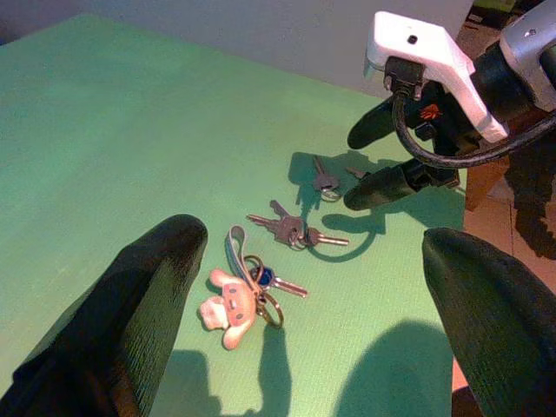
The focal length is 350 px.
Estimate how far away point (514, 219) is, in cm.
104.1
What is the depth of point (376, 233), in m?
0.314
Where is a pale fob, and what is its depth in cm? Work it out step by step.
Pixel: (230, 312)
Edge pixels: (206, 301), (252, 322)
Apparent size = √((252 - 206)² + (322 - 301)²) = 51 px
Actual size ≈ 3.4 cm
Distance from the camera = focal length × actual size / apparent size = 350 × 3.4 / 51 = 23.3 cm
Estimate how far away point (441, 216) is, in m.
0.336
